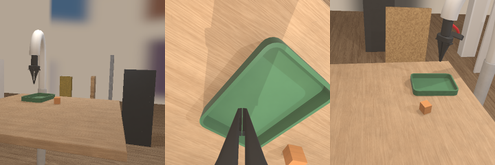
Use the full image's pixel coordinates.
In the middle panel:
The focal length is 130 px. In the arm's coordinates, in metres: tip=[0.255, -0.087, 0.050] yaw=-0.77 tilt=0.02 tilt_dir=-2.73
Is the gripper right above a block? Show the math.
Block: pixel (294, 157)
Spot straight below the gripper: (243, 74)
Gap right in the picture ≈ 0.127 m
Gap up in the picture ≈ -0.221 m
Picture right, in the arm's axes = (cos(yaw), sin(yaw)) = (cos(-0.77), sin(-0.77)) = (0.718, -0.696)
Picture up, in the arm's axes = (-sin(yaw), cos(yaw)) = (0.696, 0.718)
Move = gap right × picture right + gap up × picture up = 0.127 × (0.718, -0.696) + (-0.221) × (0.696, 0.718) = (-0.063, -0.247) m
Goal = tip + move = (0.255, -0.087) + (-0.063, -0.247) = (0.192, -0.334) m
Length of the move = √((-0.063)² + (-0.247)²) = 0.255 m
Lined up (within 0.02 m)? 0.255 ≥ 0.02, so no
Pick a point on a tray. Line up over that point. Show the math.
Tray: pixel (268, 93)
Spot straight below the gripper: (243, 74)
Gap right in the picture ≈ 0.049 m
Gap up in the picture ≈ -0.054 m
Picture right, in the arm's axes = (cos(yaw), sin(yaw)) = (cos(-0.77), sin(-0.77)) = (0.718, -0.696)
Picture up, in the arm's axes = (-sin(yaw), cos(yaw)) = (0.696, 0.718)
Move = gap right × picture right + gap up × picture up = 0.049 × (0.718, -0.696) + (-0.054) × (0.696, 0.718) = (-0.002, -0.073) m
Goal = tip + move = (0.255, -0.087) + (-0.002, -0.073) = (0.253, -0.160) m
Length of the move = √((-0.002)² + (-0.073)²) = 0.073 m
Lined up before moving (within 0.02 m)? 0.073 ≥ 0.02, so no
